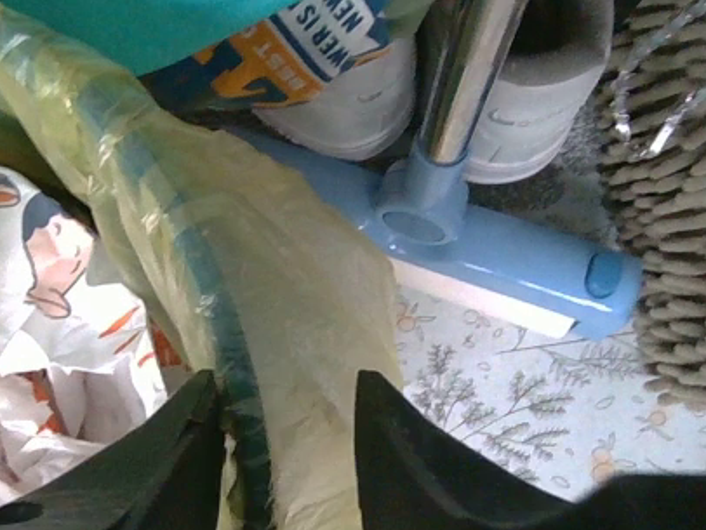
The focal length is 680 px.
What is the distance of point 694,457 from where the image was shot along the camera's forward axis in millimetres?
385

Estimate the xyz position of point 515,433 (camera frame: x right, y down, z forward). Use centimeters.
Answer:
(9.2, 9.6, 39.0)

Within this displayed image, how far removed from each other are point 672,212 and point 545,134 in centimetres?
10.6

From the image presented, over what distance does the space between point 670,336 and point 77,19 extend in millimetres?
317

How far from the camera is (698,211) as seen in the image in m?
0.348

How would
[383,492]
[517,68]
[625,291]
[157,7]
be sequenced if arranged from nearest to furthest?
[383,492] → [157,7] → [517,68] → [625,291]

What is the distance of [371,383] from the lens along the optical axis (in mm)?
128

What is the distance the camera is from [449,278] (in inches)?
13.96

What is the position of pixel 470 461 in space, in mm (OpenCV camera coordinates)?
(16, 27, 94)

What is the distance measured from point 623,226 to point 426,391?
5.52 inches

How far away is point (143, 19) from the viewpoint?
168mm

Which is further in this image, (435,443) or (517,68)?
(517,68)

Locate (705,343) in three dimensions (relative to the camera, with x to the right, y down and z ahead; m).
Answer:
(0.168, 0.038, 0.337)

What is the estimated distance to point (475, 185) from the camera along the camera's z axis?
39.4cm

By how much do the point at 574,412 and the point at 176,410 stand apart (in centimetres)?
32.3

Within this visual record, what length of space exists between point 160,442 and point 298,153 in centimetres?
23.1

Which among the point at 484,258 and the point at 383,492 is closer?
the point at 383,492

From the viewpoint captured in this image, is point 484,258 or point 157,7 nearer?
point 157,7

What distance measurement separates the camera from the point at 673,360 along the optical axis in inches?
13.99

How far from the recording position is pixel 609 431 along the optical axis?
15.28 inches

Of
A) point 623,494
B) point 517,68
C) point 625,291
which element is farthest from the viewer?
point 625,291

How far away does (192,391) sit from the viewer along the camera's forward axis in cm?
12.2

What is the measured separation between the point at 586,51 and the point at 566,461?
229 mm
